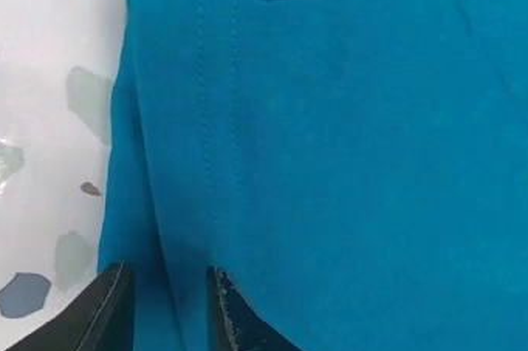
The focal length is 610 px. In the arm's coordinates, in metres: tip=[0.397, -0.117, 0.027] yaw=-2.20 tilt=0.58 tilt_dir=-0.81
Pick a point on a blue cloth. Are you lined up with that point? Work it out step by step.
Blue cloth: pixel (400, 96)
Spot straight below the gripper: (165, 261)
Offset right in the image: about 0.059 m
Offset up in the image: about 0.043 m
Image right, in the arm's axes = (cos(yaw), sin(yaw)) = (cos(-2.20), sin(-2.20)) = (-0.589, -0.808)
Image up, in the arm's axes = (-sin(yaw), cos(yaw)) = (0.808, -0.589)
Move = offset right * image right + offset up * image up = 0.059 * (-0.589, -0.808) + 0.043 * (0.808, -0.589) = (0.000, -0.073) m
New position = tip + move = (0.397, -0.117) + (0.000, -0.073) = (0.397, -0.190) m
Distance to move = sqrt(0.000^2 + (-0.073)^2) = 0.073 m
Lined up (within 0.02 m)? 0.073 >= 0.02, so no
